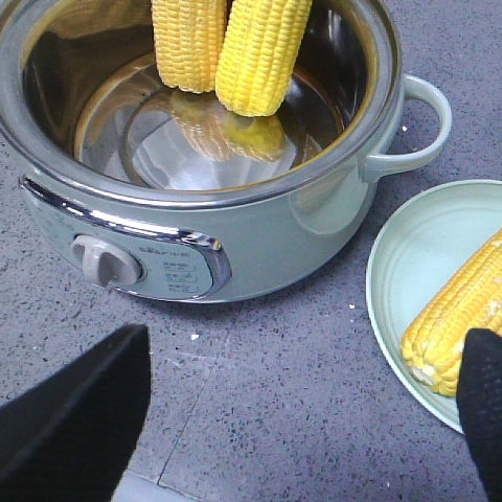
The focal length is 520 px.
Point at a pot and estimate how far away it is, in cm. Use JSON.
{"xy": [106, 140], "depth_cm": 37.9}
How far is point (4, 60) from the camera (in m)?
0.291
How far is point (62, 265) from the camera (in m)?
0.372
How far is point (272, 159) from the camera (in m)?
0.397
